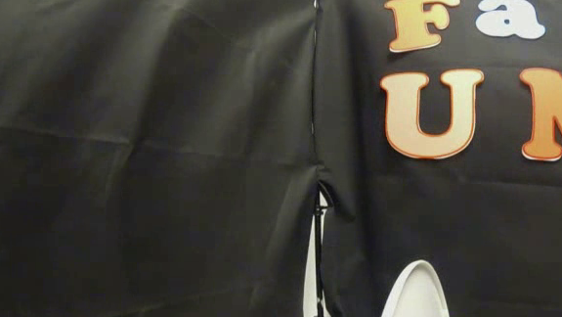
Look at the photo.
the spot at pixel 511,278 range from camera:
68.8 centimetres
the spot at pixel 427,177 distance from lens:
94.9 centimetres
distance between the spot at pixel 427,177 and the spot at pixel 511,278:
46.0 centimetres
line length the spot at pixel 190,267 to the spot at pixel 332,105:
86.2 centimetres
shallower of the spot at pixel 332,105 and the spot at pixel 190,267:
the spot at pixel 190,267
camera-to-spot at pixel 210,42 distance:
84.3 centimetres
